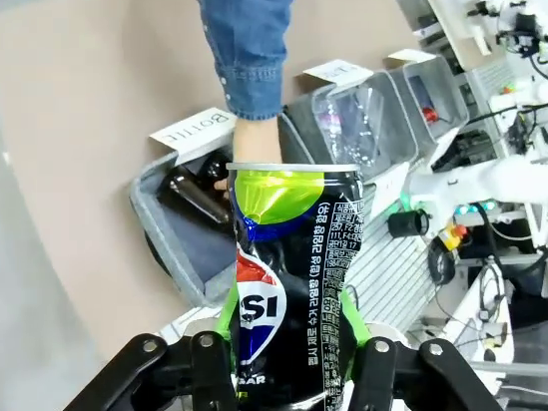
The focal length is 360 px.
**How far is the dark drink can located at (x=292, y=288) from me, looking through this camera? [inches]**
4.8 in or so.

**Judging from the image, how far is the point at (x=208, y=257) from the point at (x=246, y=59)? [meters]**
Around 0.328 m.

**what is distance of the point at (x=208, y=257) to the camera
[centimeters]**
Depth: 59.6 cm.

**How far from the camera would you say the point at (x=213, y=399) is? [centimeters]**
Roughly 8.6 cm from the viewpoint.

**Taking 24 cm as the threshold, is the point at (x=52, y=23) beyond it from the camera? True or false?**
True

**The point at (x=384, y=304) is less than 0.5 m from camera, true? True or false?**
False

